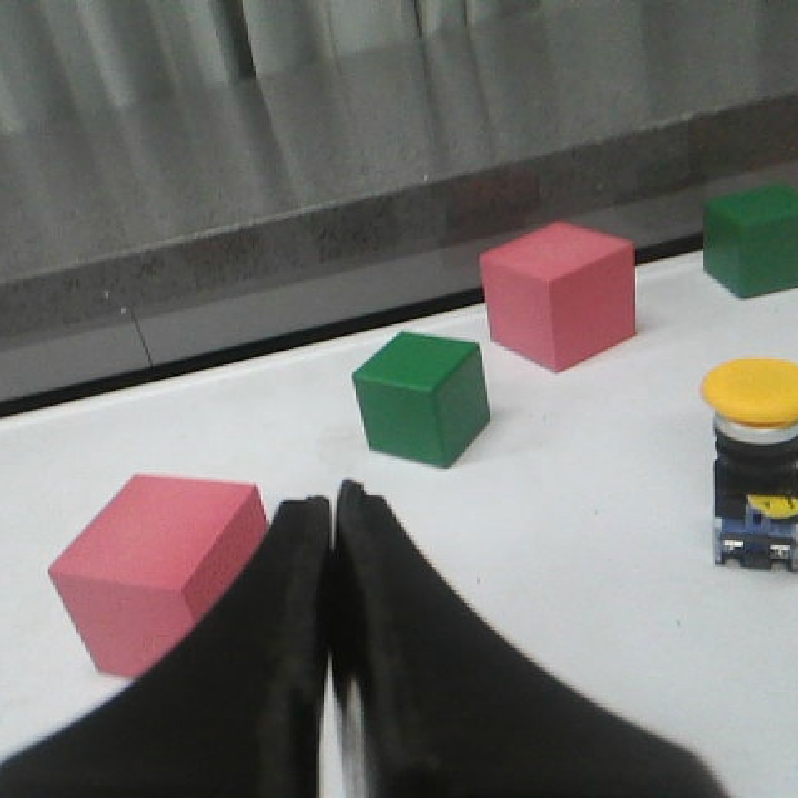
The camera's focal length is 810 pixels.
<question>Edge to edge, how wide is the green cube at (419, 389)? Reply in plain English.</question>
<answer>A gripper closing on the green cube at (419, 389) needs an opening of about 6.4 centimeters.</answer>
